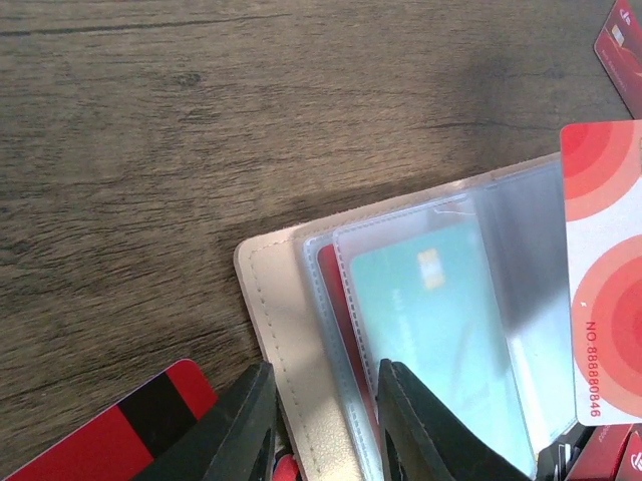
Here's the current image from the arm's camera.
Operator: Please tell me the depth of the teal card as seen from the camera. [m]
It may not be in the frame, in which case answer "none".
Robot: 0.117
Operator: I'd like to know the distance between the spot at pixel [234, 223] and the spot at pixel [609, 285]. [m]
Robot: 0.104
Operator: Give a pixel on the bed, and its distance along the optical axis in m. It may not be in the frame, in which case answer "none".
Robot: none
